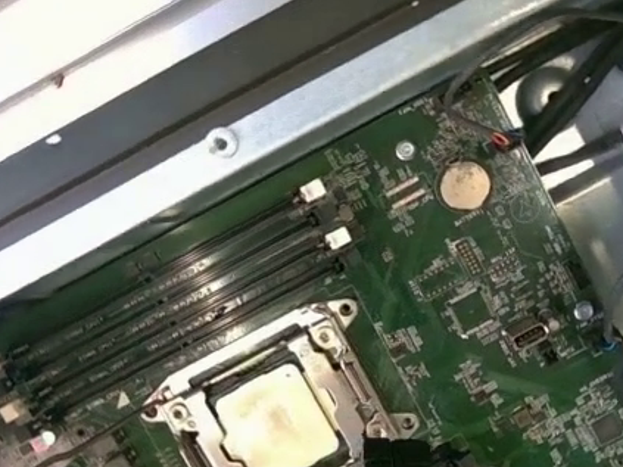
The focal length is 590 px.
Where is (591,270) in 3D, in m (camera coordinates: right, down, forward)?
(0.125, 0.016, 0.251)

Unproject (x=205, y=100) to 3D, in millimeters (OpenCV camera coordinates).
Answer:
(-16, -20, 92)

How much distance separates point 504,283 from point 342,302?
6.9cm

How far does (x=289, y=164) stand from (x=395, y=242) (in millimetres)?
54

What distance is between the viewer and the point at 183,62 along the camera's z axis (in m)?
0.091

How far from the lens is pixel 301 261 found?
244mm

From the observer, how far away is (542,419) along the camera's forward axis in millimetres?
245

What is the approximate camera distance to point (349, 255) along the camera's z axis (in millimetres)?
243

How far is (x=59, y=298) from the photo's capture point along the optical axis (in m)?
0.254

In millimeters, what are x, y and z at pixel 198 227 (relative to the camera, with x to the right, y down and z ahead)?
(-47, -2, 247)

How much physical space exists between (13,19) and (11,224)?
0.218m

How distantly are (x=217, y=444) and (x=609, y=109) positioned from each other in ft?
0.736

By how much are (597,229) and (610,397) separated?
2.91 inches

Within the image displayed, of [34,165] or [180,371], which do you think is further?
[180,371]

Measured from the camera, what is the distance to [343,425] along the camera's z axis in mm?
244

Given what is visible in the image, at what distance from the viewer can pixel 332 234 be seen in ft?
0.744

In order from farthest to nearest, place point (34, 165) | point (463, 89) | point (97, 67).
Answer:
point (97, 67) > point (463, 89) > point (34, 165)

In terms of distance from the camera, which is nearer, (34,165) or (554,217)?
(34,165)

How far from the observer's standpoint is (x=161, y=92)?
9.2 centimetres

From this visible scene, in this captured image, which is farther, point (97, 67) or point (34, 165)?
point (97, 67)

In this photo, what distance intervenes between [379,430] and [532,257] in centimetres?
9.8

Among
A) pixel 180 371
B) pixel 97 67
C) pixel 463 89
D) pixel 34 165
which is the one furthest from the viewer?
pixel 97 67

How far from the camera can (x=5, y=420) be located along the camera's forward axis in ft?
0.858
